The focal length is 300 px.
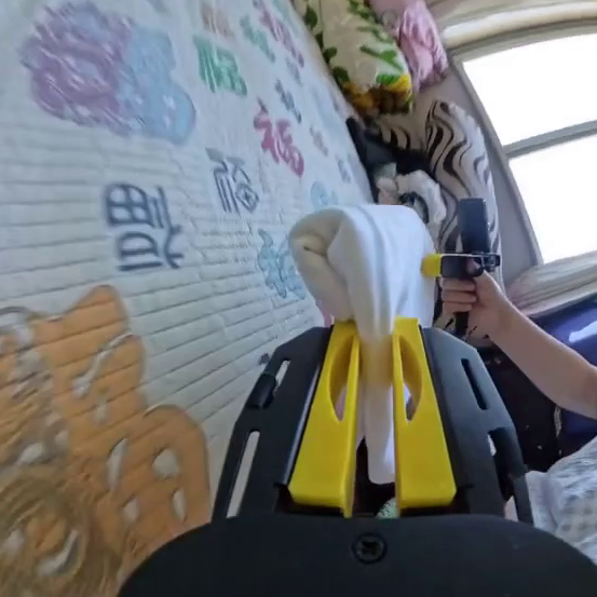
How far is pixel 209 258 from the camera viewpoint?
295mm

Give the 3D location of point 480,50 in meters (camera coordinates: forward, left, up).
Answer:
(1.372, -1.081, 1.711)

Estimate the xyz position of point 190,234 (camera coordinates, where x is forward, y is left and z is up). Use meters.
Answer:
(0.282, 0.104, 0.059)

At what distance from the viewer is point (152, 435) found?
0.20 metres

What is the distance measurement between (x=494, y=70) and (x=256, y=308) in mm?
2236

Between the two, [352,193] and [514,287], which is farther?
[514,287]

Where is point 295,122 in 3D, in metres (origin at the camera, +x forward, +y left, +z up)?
(0.559, 0.022, 0.350)

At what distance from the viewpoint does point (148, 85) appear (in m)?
0.27

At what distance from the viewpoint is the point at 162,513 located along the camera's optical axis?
0.570 ft

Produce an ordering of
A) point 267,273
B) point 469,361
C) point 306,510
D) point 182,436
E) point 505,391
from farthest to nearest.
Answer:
point 505,391 → point 267,273 → point 182,436 → point 469,361 → point 306,510

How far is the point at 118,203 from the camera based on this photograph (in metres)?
0.22

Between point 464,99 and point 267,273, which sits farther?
point 464,99

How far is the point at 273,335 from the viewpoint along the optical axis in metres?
0.34

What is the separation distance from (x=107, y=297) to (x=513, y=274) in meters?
1.69

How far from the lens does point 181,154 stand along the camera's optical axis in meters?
0.29

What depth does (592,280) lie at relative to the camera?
988 millimetres

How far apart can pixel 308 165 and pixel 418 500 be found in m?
0.58

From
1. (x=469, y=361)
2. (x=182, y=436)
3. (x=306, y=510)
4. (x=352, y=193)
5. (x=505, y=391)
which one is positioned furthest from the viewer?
(x=505, y=391)

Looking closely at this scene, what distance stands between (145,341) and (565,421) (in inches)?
49.99

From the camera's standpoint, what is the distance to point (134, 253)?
228 mm

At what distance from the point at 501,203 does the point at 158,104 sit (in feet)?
5.43

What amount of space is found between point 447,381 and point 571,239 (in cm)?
202.2

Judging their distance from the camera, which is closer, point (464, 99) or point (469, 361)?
point (469, 361)
